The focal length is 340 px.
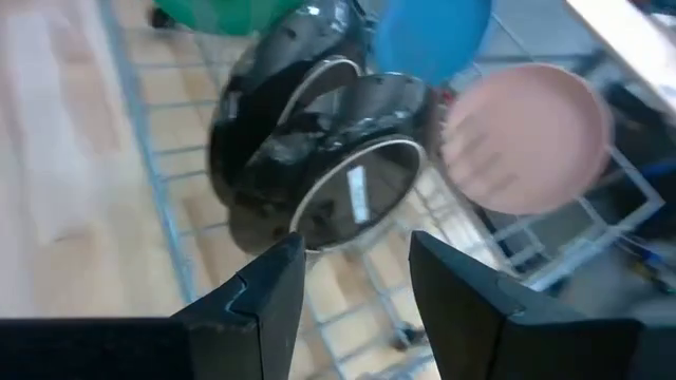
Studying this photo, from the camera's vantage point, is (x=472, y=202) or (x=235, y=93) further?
(x=472, y=202)

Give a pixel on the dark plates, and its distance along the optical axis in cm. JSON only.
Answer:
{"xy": [318, 158], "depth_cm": 23.3}

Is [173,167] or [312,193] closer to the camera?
[312,193]

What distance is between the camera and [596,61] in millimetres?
1682

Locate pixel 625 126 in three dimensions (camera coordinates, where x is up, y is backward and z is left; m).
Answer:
(0.324, -1.782, -1.524)

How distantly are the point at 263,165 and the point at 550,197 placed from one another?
0.38m

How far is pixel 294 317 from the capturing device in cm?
8.6

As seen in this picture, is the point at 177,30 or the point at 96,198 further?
the point at 177,30

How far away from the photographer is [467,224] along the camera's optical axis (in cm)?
50.3

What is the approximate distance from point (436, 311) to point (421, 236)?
21 mm

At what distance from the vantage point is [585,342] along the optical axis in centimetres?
4.2

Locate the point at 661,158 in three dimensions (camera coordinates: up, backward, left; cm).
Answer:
(14.9, -175.3, -168.3)

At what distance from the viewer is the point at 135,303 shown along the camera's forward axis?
0.33 m

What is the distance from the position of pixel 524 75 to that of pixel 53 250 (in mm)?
570

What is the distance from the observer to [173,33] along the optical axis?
20.37 inches

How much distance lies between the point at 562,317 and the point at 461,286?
19 mm

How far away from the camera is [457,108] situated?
49.5 cm

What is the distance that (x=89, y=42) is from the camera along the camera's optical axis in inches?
17.99
